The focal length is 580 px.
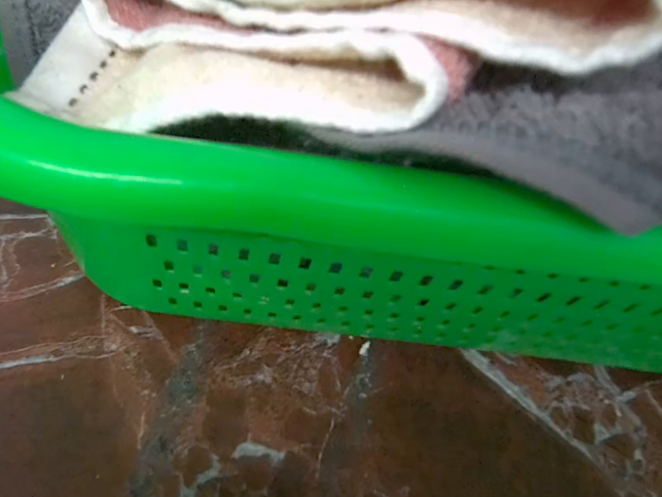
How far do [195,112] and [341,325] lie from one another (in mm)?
88

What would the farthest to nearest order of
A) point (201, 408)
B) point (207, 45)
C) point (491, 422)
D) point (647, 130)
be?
point (491, 422) → point (201, 408) → point (207, 45) → point (647, 130)

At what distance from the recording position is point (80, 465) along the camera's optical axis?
153 millimetres

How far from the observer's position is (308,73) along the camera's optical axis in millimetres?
107

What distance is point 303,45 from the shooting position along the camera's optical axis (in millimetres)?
108

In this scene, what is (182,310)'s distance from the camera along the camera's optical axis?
17.3 cm

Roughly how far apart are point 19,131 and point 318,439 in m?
0.120

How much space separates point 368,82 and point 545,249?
40 mm

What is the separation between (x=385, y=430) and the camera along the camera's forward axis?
0.181 m

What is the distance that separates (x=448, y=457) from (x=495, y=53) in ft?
0.398

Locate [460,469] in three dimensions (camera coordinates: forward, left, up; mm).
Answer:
(179, -37, -62)

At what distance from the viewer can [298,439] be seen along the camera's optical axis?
0.173 m

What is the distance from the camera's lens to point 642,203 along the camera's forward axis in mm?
93

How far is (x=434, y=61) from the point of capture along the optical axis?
0.320ft

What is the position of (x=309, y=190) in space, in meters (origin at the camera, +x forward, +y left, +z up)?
(0.094, 0.004, 0.009)

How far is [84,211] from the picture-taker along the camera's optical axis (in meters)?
0.091

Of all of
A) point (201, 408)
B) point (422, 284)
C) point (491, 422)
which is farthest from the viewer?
point (491, 422)

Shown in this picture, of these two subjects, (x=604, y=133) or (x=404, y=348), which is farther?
(x=404, y=348)

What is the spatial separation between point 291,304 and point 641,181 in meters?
0.094

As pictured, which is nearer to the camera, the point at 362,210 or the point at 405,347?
the point at 362,210

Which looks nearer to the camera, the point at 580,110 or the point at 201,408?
the point at 580,110

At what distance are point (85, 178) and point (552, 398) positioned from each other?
168 millimetres

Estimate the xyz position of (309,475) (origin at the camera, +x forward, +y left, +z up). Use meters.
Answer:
(0.167, 0.007, -0.061)
